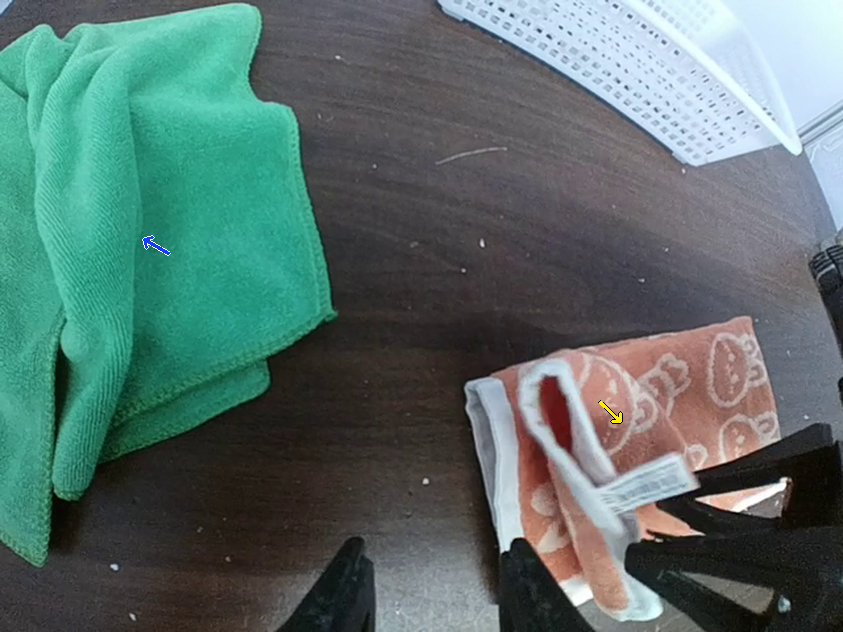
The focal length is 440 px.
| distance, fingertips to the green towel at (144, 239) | 17.4 centimetres |
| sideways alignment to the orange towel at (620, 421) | Right: 8.2 centimetres |
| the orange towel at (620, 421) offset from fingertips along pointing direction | 8.9 centimetres |
